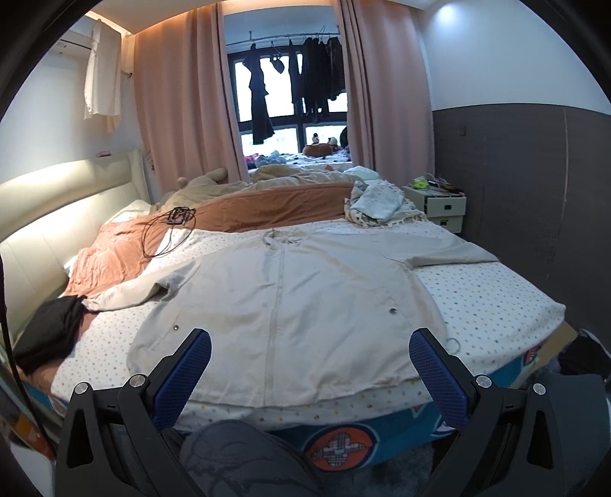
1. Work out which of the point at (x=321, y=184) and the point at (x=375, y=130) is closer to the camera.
point at (x=321, y=184)
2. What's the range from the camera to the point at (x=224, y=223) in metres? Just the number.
1.05
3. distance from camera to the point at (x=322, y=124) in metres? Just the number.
2.43
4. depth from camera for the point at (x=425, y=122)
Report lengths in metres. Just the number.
1.61
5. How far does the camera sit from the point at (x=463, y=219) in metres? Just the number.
1.60
